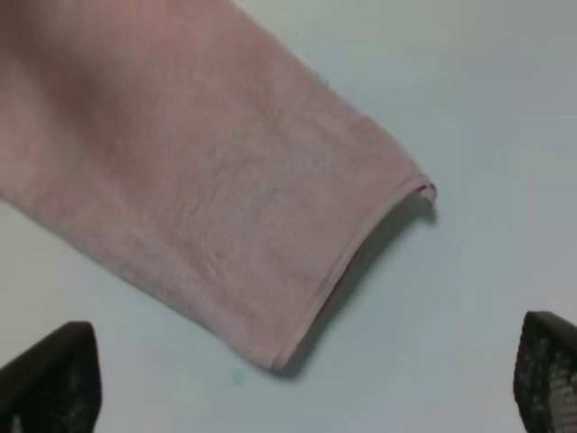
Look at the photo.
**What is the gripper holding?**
The gripper doesn't appear to be holding anything.

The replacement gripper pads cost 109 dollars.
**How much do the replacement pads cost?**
The replacement pads cost 109 dollars.

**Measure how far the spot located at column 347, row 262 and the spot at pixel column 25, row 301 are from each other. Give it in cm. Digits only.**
19.5

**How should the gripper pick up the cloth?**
Pinch it by a raised edge

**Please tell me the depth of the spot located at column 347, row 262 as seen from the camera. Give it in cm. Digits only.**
32.8

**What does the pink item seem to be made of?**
Soft, fuzzy fabric

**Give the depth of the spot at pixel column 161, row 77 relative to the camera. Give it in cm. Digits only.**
32.9

